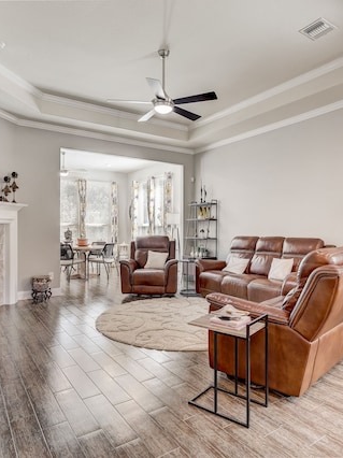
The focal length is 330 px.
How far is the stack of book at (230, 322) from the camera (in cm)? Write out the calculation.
Edge pixels: (210, 319), (251, 320)
True size ≈ 27.2 cm
Size in the image = √((251 - 210)² + (320 - 319)²) = 41 px
Depth = focal length · true size / size in the image = 330 · 27.2 / 41 = 218.9 cm
